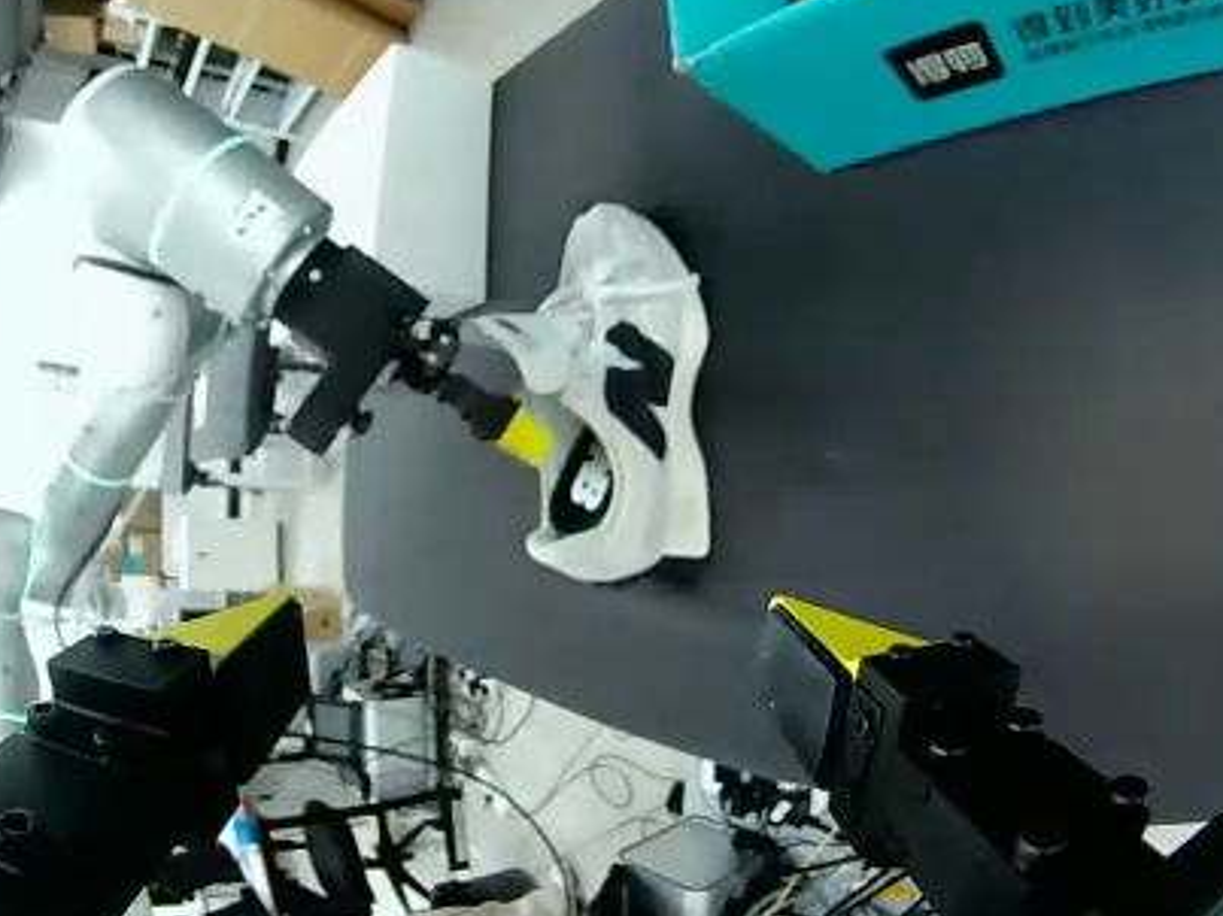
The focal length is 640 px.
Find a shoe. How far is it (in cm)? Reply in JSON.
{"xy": [611, 350], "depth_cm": 42.2}
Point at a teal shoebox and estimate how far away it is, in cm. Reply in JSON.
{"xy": [869, 43], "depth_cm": 25.1}
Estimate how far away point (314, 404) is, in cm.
35.0
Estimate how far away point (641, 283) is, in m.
0.45
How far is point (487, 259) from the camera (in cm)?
71.2
